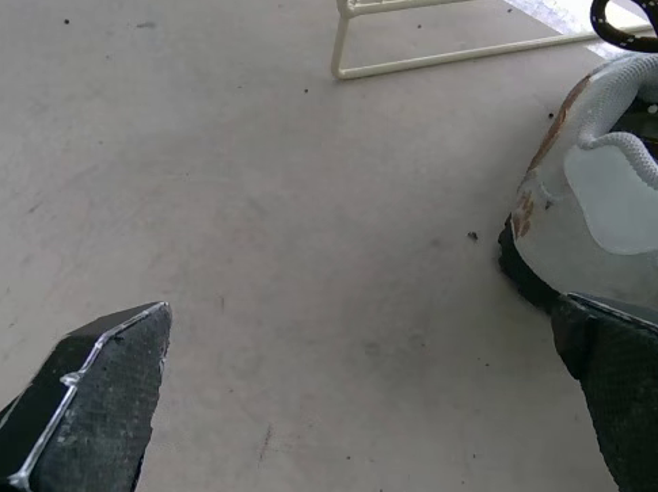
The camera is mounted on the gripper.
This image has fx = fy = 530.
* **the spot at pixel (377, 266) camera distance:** 181 millimetres.
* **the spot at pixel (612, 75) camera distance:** 163 millimetres.
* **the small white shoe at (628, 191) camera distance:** 153 millimetres.
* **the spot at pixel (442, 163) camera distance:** 211 millimetres.
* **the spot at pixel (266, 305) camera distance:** 168 millimetres.
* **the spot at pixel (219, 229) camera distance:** 183 millimetres.
